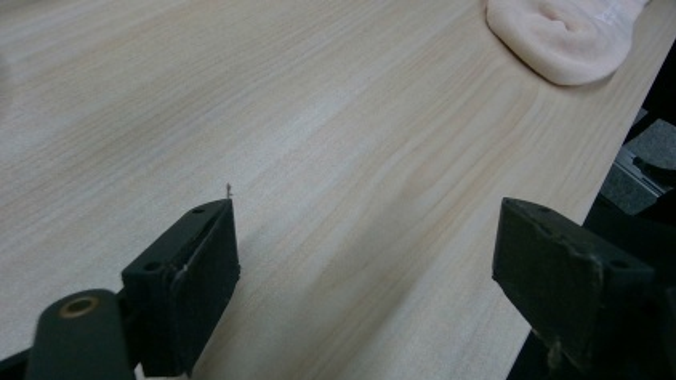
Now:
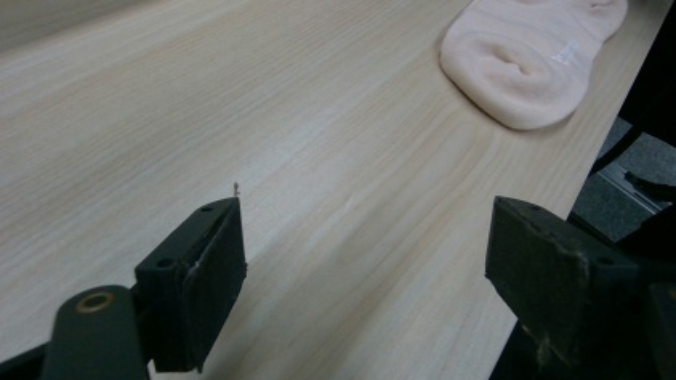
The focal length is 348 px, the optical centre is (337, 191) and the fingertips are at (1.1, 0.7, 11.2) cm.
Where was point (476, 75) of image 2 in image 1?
[523, 31]
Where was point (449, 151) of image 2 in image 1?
[498, 103]
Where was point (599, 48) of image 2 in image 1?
[640, 11]
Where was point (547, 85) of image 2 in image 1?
[592, 42]
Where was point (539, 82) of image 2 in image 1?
[584, 39]
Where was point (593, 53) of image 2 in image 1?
[634, 15]
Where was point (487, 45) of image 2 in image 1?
[534, 2]
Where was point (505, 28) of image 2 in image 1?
out of view
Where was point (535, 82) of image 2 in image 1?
[581, 39]
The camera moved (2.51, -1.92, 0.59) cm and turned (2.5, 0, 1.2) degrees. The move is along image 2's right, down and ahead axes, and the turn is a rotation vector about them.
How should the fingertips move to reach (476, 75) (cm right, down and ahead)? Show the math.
In image 1: (523, 31)
Lens distortion: small
With the camera's turn undone = (523, 31) rotated by (-2.5, 0, -1.2) degrees = (516, 45)
Shift in x = 516 - 476 = 40 px
Pixels from centre = 516 - 337 = 179 px
Depth = (focal length * move right - pixels from centre * move ahead) / shift = (348 * 2.51 - 179 * 0.59) / 40 = (873.48 - 105.61) / 40 = 767.87 / 40 = 19.2 cm
Right of the camera = (x - centre x) * depth / focal length = (476 - 337) * 19.2 / 348 = 7.7 cm
Down from the camera = (y - centre y) * depth / focal length = (75 - 191) * 19.2 / 348 = -6.4 cm
From the fingertips = (right, down, depth) - fingertips = (7.7, -6.4, 19.2) - (1.1, 0.7, 11.2) = (6.6, -7.1, 8.0) cm
Between the fingers? no
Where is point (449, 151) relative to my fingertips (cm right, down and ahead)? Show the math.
In image 1: (498, 103)
Lens distortion: small
With the camera's turn undone = (498, 103) rotated by (-2.5, 0, -1.2) degrees = (495, 116)
Shift in x = 495 - 449 = 46 px
Pixels from centre = 495 - 337 = 158 px
Depth = (focal length * move right - pixels from centre * move ahead) / shift = (348 * 2.51 - 158 * 0.59) / 46 = (873.48 - 93.22) / 46 = 780.26 / 46 = 17.0 cm
Right of the camera = (x - centre x) * depth / focal length = (449 - 337) * 17.0 / 348 = 5.5 cm
Down from the camera = (y - centre y) * depth / focal length = (151 - 191) * 17.0 / 348 = -2.0 cm
From the fingertips = (right, down, depth) - fingertips = (5.5, -2.0, 17.0) - (1.1, 0.7, 11.2) = (4.4, -2.7, 5.8) cm
Between the fingers? no
